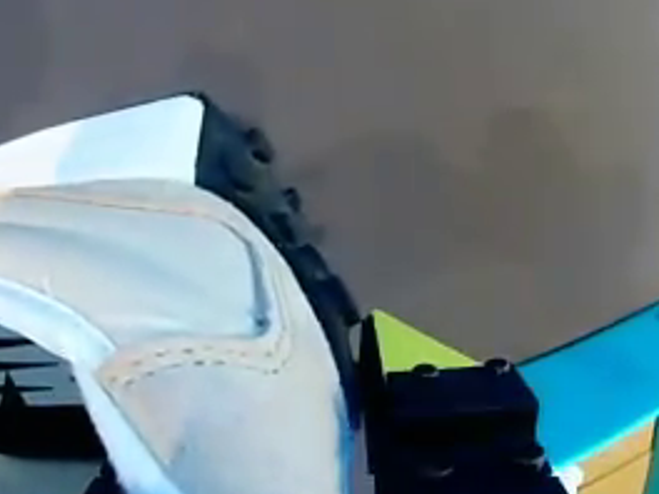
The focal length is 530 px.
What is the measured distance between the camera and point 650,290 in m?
0.48

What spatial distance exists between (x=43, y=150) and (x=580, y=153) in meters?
0.42

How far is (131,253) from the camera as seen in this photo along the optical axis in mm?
81

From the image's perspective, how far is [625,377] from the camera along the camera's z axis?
38.7 cm

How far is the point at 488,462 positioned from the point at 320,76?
1.052ft

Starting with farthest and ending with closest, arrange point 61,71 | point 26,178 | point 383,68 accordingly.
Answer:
point 383,68, point 61,71, point 26,178

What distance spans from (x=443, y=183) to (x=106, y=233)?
0.34 m

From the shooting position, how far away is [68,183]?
0.10 metres

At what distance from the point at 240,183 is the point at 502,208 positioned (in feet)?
1.10

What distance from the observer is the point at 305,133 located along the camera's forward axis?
14.31 inches

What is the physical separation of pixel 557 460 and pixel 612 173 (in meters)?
0.26

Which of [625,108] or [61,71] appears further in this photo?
[625,108]

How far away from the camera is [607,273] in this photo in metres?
0.46

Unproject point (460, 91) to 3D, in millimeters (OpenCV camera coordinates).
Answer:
(101, -116, 380)

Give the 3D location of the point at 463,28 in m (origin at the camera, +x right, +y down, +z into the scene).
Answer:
(0.104, -0.164, 0.368)

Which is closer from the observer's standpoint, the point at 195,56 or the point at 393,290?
the point at 195,56

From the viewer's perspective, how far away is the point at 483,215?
41.0 centimetres

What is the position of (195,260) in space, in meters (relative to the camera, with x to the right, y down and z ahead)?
(-0.022, 0.003, 0.086)

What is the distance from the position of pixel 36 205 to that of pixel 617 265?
19.62 inches

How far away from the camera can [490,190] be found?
1.330 ft

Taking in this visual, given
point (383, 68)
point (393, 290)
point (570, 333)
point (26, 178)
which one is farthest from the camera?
point (570, 333)

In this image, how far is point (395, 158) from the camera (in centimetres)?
38.2

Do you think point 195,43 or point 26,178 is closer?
point 26,178
